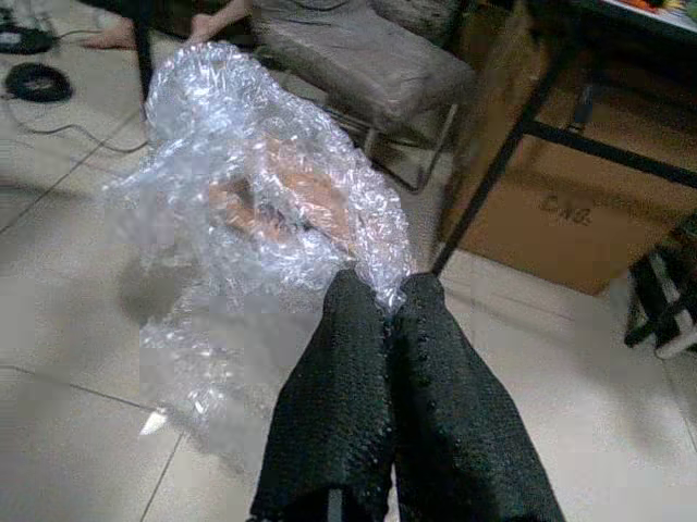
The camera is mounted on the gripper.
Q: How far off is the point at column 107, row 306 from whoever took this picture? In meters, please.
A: 0.934 m.
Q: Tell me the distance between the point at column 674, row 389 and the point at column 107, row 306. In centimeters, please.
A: 139.3 cm.
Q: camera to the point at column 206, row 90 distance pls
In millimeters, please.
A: 144 mm.
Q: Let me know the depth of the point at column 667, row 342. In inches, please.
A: 46.4 in.
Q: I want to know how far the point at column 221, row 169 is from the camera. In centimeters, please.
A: 11.9 cm.
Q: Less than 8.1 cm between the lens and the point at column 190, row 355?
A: No.
